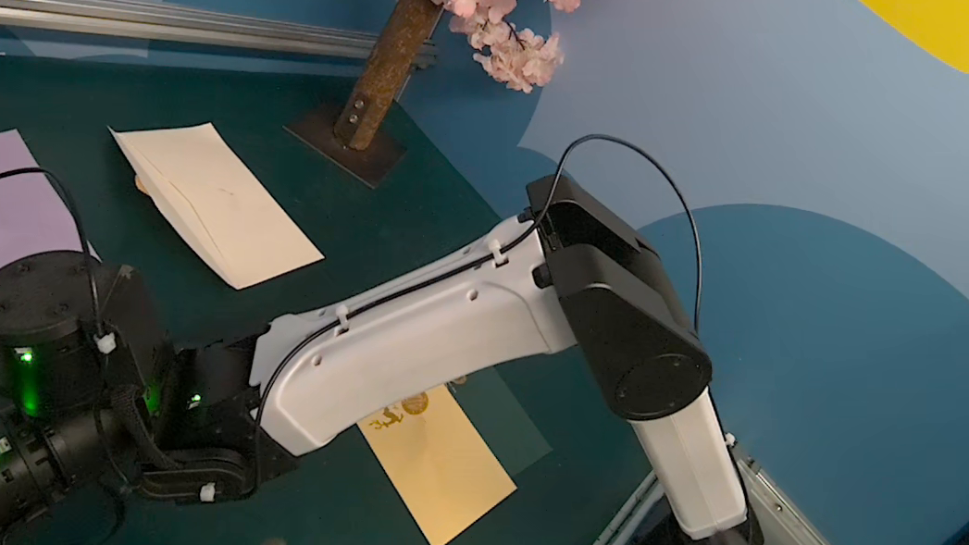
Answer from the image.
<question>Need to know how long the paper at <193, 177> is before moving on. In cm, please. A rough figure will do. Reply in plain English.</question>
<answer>20 cm end to end.</answer>
